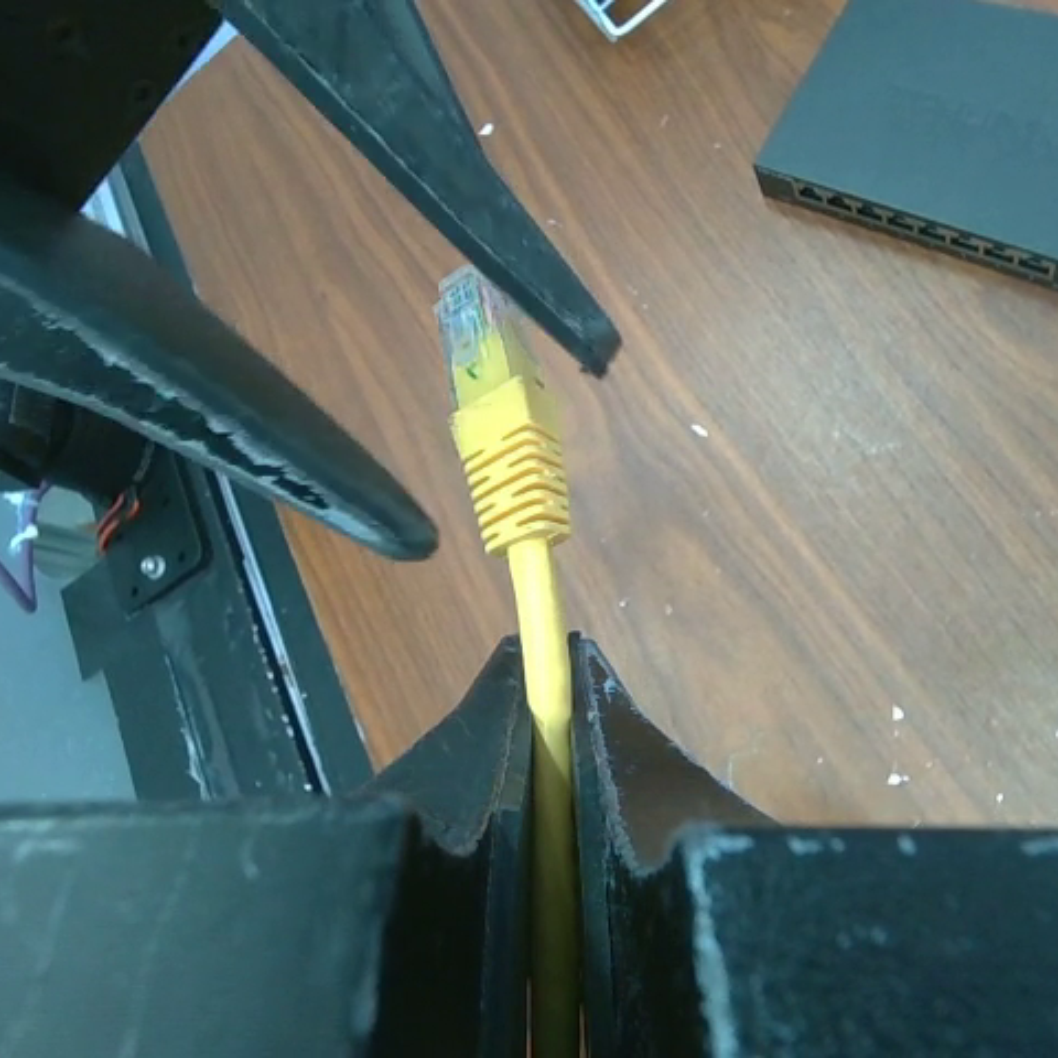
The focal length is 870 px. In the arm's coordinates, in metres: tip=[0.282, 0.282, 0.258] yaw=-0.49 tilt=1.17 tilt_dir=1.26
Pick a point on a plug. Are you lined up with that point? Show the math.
Plug: at (492, 419)
Going straight down, the gripper lands at: (782, 721)
Error right in the picture ≈ 0.008 m (measured in the arm's xy plane; from this camera angle, the point appears left of the landing spot)
Error up in the picture ≈ 0.025 m
Picture right, in the arm's axes = (cos(yaw), sin(yaw)) = (cos(-0.49), sin(-0.49)) = (0.882, -0.471)
Picture up, in the arm's axes = (-sin(yaw), cos(yaw)) = (0.471, 0.882)
Move = error right × picture right + error up × picture up = 0.008 × (0.882, -0.471) + 0.025 × (0.471, 0.882) = (0.019, 0.018) m
Target = tip + move = (0.282, 0.282) + (0.019, 0.018) = (0.301, 0.300) m
Distance to move = √(0.019² + 0.018²) = 0.026 m
Lined up (within 0.02 m)? 0.026 ≥ 0.02, so no
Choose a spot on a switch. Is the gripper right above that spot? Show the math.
Switch: at (997, 111)
Going straight down, the gripper lands at: (782, 721)
Error right in the picture ≈ 0.110 m
Error up in the picture ≈ 0.246 m
Picture right, in the arm's axes = (cos(yaw), sin(yaw)) = (cos(-0.49), sin(-0.49)) = (0.882, -0.471)
Picture up, in the arm's axes = (-sin(yaw), cos(yaw)) = (0.471, 0.882)
Move = error right × picture right + error up × picture up = 0.110 × (0.882, -0.471) + 0.246 × (0.471, 0.882) = (0.213, 0.165) m
Target = tip + move = (0.282, 0.282) + (0.213, 0.165) = (0.495, 0.447) m
Distance to move = √(0.213² + 0.165²) = 0.269 m
Lined up (within 0.02 m)? 0.269 ≥ 0.02, so no
